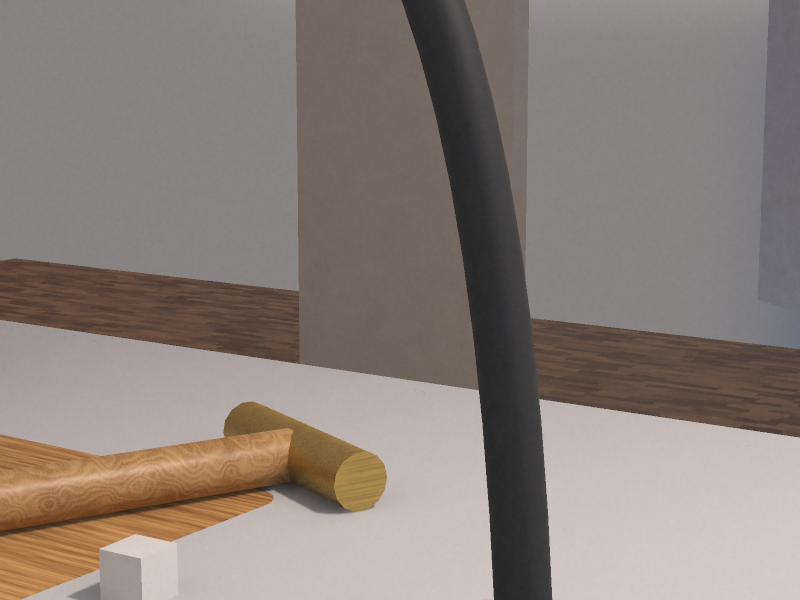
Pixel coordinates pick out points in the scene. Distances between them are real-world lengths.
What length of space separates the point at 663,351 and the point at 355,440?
14.133 feet

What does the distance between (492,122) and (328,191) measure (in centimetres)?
299.3

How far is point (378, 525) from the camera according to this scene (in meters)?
0.673

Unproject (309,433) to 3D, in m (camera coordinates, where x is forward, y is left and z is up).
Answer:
(0.720, 0.041, -0.061)

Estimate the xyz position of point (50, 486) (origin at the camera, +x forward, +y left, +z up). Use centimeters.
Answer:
(66.1, 14.6, -7.8)

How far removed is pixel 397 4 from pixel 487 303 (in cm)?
288.2

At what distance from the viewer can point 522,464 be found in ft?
1.156

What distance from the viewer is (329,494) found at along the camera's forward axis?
68.9 cm

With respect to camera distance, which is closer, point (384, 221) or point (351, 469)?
point (351, 469)

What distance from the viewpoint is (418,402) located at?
892mm

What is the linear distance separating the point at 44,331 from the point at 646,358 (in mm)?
3962

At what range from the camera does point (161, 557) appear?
0.580 meters

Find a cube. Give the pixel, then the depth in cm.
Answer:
(138, 569), 57.2 cm

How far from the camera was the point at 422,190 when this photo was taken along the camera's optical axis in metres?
3.200

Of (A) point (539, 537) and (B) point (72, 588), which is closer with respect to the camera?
(A) point (539, 537)

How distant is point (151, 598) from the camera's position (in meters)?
0.577

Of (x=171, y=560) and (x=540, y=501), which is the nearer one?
(x=540, y=501)

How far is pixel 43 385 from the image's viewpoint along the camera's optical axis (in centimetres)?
93.4
